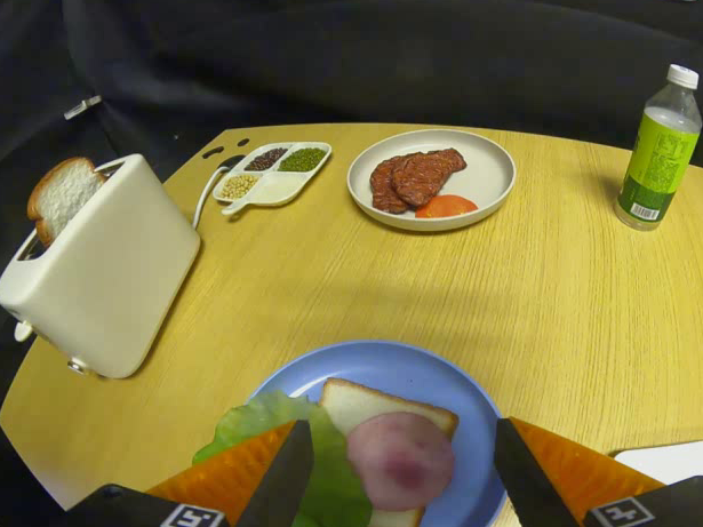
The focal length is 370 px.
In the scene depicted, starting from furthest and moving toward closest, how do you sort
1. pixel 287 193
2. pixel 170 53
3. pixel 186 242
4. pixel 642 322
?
pixel 170 53, pixel 287 193, pixel 186 242, pixel 642 322

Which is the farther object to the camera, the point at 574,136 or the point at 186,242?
the point at 574,136

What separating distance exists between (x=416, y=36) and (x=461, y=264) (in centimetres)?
43.1

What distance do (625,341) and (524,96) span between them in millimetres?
457

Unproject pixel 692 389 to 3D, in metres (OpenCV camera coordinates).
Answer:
(0.277, 0.117, 0.196)

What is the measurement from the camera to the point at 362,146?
1.797ft

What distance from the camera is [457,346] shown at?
0.285 m

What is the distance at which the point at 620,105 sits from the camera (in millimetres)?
426

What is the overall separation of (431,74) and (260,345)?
0.521 metres

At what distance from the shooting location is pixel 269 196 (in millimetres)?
474

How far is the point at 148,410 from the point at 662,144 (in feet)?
1.856

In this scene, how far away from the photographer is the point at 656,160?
256 millimetres

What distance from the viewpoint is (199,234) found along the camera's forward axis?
1.546ft

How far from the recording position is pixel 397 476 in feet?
0.648

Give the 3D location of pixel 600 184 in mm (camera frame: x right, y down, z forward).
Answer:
(311, -122, 392)

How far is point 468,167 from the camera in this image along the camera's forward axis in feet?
1.472

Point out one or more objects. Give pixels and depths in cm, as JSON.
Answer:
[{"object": "blue plate", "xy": [470, 497], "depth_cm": 19.0}]
